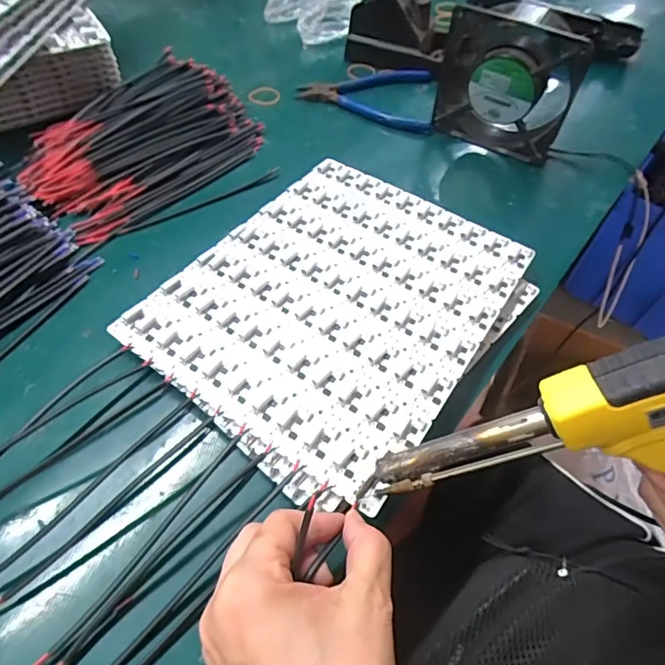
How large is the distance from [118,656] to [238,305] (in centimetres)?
20.7

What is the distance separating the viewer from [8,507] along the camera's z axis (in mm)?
277

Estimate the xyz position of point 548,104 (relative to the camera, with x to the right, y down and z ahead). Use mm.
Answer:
(239, -252, 531)

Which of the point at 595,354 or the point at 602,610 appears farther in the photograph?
the point at 595,354

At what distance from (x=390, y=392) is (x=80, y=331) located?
22.3 cm

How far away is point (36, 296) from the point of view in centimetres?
35.3

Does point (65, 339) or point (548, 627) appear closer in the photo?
point (548, 627)

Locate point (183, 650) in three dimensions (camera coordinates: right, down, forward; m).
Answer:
(-0.075, 0.161, 0.244)

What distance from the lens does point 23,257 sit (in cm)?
36.3

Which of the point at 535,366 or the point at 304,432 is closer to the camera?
the point at 304,432

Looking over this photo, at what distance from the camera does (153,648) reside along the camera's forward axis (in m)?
0.242

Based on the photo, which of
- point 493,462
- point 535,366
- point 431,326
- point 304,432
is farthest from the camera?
point 535,366

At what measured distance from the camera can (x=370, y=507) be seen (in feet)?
0.853

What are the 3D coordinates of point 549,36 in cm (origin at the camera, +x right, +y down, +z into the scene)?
(17.6, -23.9, 39.0)

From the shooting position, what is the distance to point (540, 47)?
405mm

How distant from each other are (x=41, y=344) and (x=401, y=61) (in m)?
0.479

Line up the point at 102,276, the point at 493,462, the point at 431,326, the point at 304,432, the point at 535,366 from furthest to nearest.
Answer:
the point at 535,366, the point at 102,276, the point at 431,326, the point at 304,432, the point at 493,462

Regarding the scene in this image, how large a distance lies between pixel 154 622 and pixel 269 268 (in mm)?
228

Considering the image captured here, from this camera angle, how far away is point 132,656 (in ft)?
0.783

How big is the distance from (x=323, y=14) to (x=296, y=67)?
78 millimetres

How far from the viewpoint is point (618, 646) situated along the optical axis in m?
0.261

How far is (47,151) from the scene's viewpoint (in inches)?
16.41

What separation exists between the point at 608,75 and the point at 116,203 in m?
0.591
